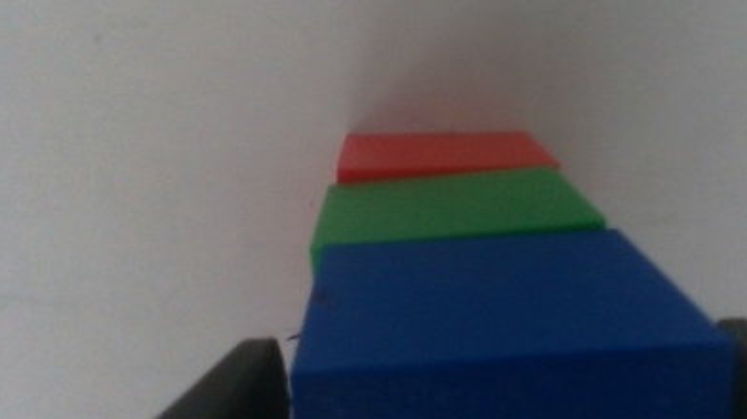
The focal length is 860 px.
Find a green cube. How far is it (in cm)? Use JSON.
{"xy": [441, 210], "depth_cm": 18.2}
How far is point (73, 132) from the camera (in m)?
0.224
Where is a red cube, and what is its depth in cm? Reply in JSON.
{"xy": [441, 151], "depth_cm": 22.2}
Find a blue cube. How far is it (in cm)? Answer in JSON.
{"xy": [509, 393], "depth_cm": 11.2}
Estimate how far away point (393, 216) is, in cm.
17.9
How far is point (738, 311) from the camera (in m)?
0.253
